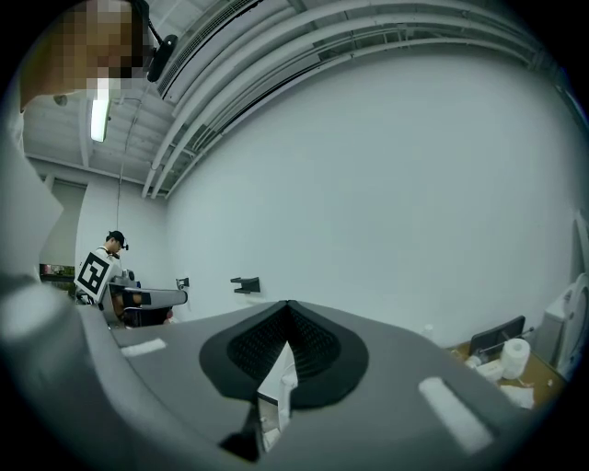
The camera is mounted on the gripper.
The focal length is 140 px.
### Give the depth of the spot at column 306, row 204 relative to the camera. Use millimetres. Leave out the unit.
710

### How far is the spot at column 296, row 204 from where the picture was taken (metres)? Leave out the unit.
0.737

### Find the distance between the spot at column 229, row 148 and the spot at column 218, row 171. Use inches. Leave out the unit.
9.9

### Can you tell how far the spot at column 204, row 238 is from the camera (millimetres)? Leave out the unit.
1191

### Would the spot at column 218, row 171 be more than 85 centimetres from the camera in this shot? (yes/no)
Yes

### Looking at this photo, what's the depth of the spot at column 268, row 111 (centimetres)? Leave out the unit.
96.0

